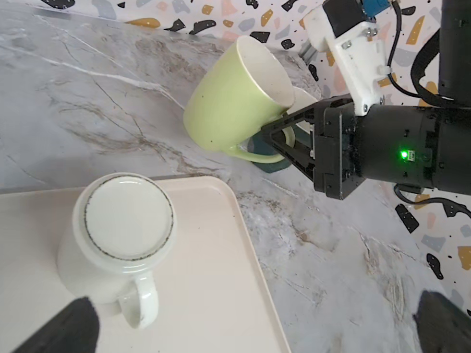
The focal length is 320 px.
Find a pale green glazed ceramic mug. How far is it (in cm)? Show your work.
Position in the image: (244, 92)
Opposite edges: (228, 154), (258, 41)
Size in the image = sqrt((258 - 228)^2 + (154 - 41)^2) = 117 px
True size ≈ 11.4 cm
Distance from the camera = focal length * true size / size in the image = 320 * 11.4 / 117 = 31.2 cm
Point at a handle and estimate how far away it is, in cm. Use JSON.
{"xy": [138, 302], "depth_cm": 25.4}
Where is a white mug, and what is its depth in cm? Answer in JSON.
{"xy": [119, 234], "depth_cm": 24.8}
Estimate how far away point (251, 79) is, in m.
0.286
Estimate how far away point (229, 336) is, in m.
0.329
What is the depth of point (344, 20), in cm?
24.2
